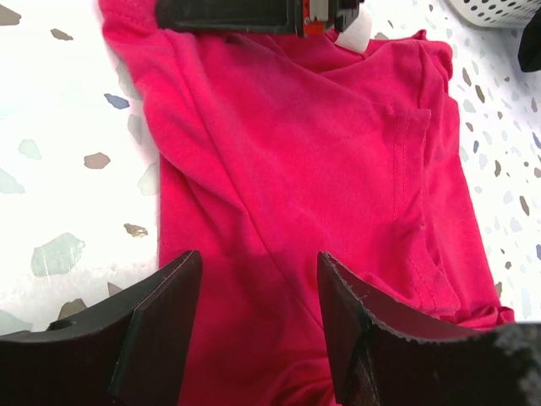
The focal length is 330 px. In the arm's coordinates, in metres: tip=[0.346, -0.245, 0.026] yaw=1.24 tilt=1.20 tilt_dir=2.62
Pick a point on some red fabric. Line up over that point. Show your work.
Red fabric: pixel (303, 147)
Where the gripper would land: (253, 261)
Gap right in the image ≈ 0.032 m
Gap up in the image ≈ 0.068 m
Image right, in the arm's axes = (cos(yaw), sin(yaw)) = (cos(1.24), sin(1.24)) = (0.325, 0.946)
Image up, in the arm's axes = (-sin(yaw), cos(yaw)) = (-0.946, 0.325)
Move = gap right · image right + gap up · image up = 0.032 · (0.325, 0.946) + 0.068 · (-0.946, 0.325) = (-0.054, 0.052) m
New position = tip + move = (0.346, -0.245) + (-0.054, 0.052) = (0.292, -0.193) m
Distance to move = √((-0.054)² + 0.052²) = 0.075 m
Lined up before moving (within 0.02 m)? 0.075 ≥ 0.02, so no
